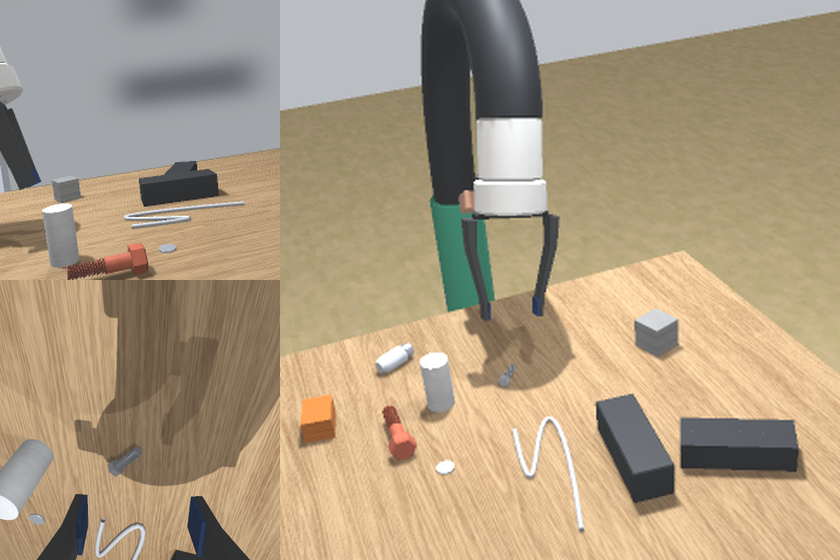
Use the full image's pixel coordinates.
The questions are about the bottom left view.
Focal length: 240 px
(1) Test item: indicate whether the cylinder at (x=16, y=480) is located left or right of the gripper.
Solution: Left.
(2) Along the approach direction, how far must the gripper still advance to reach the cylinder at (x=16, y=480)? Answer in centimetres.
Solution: ~4.5 centimetres.
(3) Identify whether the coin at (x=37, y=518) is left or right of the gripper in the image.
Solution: Left.
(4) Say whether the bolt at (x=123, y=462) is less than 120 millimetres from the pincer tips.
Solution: Yes.
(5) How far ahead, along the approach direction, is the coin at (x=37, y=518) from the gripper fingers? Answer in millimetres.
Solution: ~125 millimetres.
